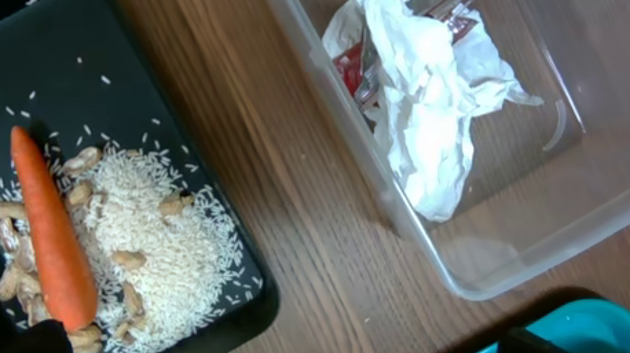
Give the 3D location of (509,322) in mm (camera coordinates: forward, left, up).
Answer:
(341, -145, -109)

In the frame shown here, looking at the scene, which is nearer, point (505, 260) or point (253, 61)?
point (253, 61)

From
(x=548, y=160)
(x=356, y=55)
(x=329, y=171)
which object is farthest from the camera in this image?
(x=548, y=160)

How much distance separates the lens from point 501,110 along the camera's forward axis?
331 millimetres

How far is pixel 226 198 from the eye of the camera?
30.2 cm

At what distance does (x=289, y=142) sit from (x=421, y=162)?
90 millimetres

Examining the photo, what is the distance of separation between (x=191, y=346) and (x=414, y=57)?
235mm

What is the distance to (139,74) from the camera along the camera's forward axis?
0.963ft

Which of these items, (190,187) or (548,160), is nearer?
(190,187)

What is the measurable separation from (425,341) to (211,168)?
0.660 ft

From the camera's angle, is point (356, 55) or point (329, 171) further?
point (329, 171)

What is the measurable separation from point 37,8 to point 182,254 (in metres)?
0.189

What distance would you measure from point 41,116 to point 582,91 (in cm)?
37.2

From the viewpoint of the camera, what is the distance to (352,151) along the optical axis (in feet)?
1.038

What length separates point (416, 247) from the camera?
0.328m

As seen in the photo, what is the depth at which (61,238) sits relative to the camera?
0.271 metres

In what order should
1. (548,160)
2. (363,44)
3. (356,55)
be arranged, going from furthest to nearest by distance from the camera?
(548,160)
(356,55)
(363,44)

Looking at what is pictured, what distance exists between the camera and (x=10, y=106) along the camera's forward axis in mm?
283

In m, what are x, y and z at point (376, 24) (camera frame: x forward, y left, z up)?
(0.231, -0.031, 0.077)

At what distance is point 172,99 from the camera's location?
0.981 feet

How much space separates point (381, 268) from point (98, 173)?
0.681ft

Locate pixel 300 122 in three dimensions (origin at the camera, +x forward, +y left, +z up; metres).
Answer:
(0.313, 0.011, 0.037)

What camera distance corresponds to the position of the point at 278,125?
31.1cm
